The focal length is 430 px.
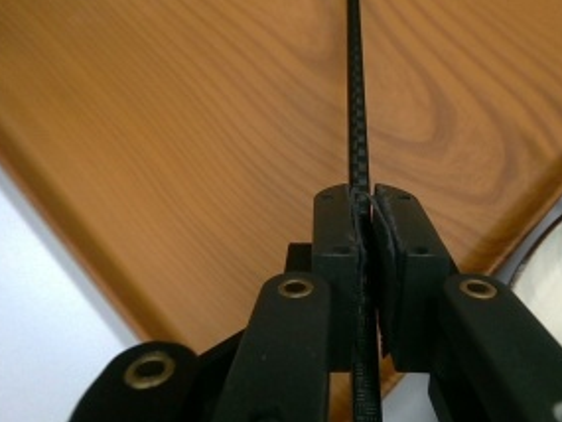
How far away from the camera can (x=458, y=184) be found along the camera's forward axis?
0.16m

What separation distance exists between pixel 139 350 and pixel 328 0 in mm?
169

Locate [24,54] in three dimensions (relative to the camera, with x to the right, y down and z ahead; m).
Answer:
(-0.100, -0.062, 0.177)

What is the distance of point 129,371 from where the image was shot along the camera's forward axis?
61mm

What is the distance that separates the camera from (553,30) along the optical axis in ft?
0.59

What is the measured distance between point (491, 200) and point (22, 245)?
16.8cm

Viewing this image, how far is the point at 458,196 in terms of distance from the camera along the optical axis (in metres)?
0.15

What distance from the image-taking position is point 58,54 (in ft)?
0.58

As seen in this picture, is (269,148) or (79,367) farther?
(269,148)

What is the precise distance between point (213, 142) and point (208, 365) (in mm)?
111

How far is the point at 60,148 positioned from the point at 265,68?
8.2 centimetres

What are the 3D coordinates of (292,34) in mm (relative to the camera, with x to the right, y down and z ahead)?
(5, -74, 179)

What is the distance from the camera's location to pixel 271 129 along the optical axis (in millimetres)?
165

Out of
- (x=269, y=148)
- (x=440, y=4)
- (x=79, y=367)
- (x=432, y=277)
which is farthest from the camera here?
(x=440, y=4)

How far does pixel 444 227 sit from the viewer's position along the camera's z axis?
0.492 feet

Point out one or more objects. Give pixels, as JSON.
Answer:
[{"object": "black chopstick", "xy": [355, 87]}]

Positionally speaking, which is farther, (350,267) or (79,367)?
(79,367)

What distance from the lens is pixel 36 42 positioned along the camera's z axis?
0.18m
